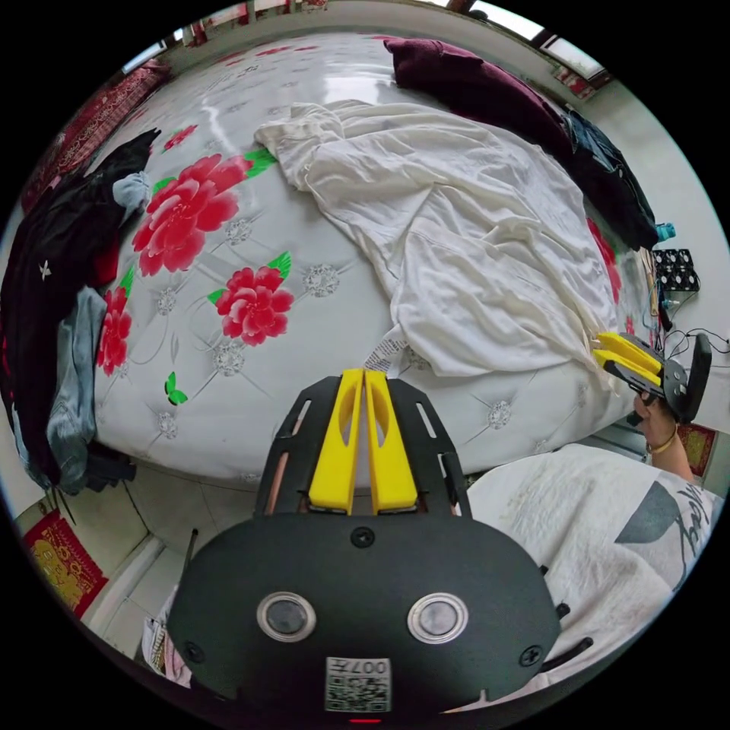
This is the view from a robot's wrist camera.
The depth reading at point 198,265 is 205 millimetres.
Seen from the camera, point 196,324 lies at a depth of 211 millimetres.
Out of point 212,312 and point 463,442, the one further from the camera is point 463,442.
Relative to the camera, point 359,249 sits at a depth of 228 millimetres.
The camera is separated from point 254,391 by 222 millimetres.
